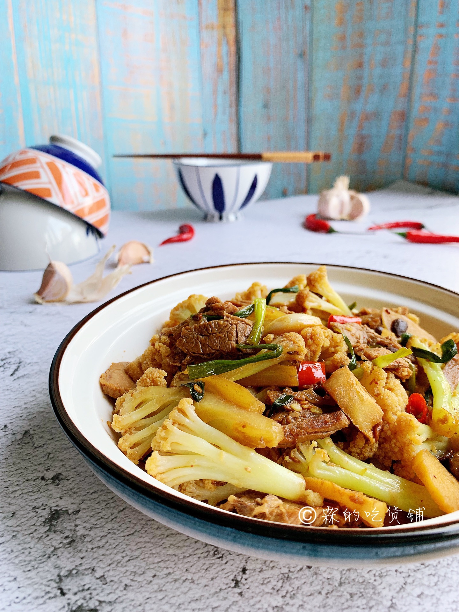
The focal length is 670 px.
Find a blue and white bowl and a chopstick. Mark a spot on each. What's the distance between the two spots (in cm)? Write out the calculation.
Blue and white bowl: at (222, 184), depth ≈ 72.4 cm
Chopstick: at (244, 156), depth ≈ 72.5 cm
Gap in the image plane ≈ 3.8 cm
Depth gap = 72.5 − 72.4 = 0.1 cm
Distance = √(gap in the image plane² + depth gap²) = √(3.8² + 0.1²) = 3.8 cm
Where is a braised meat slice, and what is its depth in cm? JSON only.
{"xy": [265, 507], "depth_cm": 34.2}
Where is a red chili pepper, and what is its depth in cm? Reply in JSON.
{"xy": [398, 225], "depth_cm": 74.9}
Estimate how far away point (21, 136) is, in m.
0.776
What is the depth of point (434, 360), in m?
0.411
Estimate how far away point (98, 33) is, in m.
0.817
